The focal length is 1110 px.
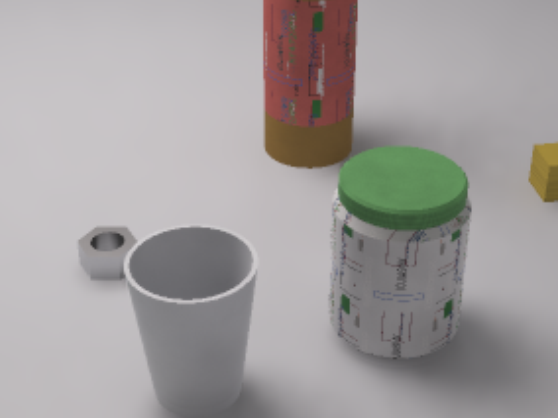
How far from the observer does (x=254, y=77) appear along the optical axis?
1.075 m

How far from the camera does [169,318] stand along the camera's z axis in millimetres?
630

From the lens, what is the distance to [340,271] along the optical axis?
0.710 meters

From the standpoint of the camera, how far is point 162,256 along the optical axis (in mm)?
684

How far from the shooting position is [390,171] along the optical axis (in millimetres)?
701

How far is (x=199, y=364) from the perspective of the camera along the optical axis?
0.653 metres

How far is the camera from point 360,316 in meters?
0.712

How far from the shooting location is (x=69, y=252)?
2.725 feet

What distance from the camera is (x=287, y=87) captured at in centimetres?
89.5
